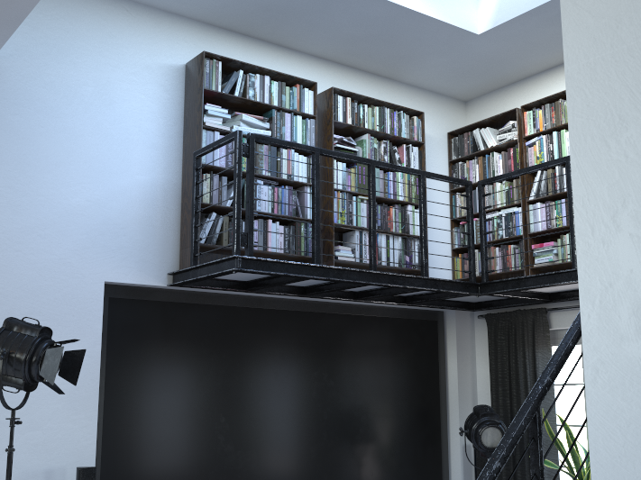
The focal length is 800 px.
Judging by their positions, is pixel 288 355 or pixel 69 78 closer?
pixel 69 78

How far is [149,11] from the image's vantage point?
599cm

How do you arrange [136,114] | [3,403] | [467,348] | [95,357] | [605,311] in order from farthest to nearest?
[467,348]
[136,114]
[95,357]
[3,403]
[605,311]

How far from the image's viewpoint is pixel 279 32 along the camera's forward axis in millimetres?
6438

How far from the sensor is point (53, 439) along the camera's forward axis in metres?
5.10

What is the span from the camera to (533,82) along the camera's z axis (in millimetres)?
7306

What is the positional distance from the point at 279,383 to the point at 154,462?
118 centimetres

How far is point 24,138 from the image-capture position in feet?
17.4

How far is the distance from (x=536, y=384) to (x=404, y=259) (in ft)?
14.4

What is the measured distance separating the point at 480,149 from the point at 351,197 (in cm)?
158

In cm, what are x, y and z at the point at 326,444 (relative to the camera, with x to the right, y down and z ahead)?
(5, 166, 649)

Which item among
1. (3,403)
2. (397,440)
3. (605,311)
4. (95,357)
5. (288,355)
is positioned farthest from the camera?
(397,440)

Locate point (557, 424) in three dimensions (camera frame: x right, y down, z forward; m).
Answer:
(2.03, 1.58, 6.84)

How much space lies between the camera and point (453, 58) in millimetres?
6948

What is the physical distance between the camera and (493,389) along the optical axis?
7.12 m

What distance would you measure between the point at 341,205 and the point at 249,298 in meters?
1.05

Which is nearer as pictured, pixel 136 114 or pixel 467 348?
pixel 136 114

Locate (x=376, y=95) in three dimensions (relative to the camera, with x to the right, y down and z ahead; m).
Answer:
(0.51, -1.31, 7.26)

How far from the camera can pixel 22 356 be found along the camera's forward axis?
432 centimetres

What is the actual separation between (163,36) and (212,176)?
4.37 ft

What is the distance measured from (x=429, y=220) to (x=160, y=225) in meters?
2.72

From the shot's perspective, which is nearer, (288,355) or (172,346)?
(172,346)

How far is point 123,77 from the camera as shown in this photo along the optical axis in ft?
19.0
